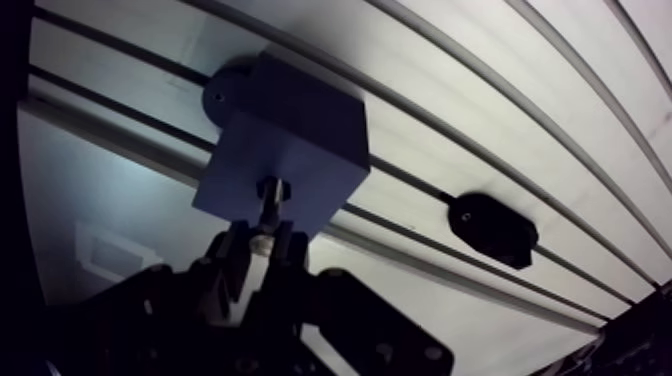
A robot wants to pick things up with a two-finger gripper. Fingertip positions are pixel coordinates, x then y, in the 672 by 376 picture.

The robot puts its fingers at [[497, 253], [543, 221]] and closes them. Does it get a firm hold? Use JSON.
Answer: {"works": true}

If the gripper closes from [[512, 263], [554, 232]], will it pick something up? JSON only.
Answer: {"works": false, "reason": "misses"}

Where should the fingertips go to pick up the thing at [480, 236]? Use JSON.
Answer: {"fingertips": [[469, 250], [549, 215]]}

